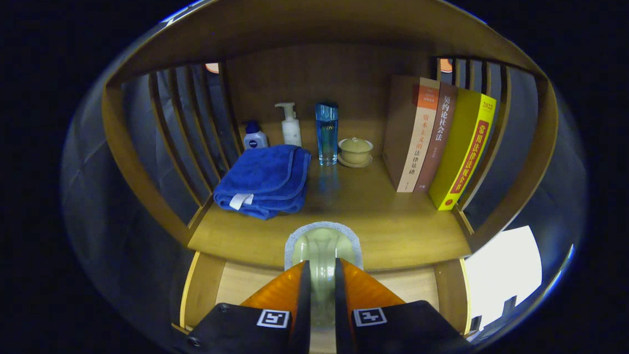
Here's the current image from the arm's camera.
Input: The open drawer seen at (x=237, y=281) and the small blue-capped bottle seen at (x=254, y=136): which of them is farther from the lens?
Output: small blue-capped bottle
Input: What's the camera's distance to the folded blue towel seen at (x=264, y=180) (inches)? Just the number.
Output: 13.3
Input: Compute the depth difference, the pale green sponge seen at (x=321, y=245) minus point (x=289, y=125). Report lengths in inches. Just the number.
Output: -11.7
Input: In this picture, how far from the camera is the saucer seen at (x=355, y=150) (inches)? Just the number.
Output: 16.5
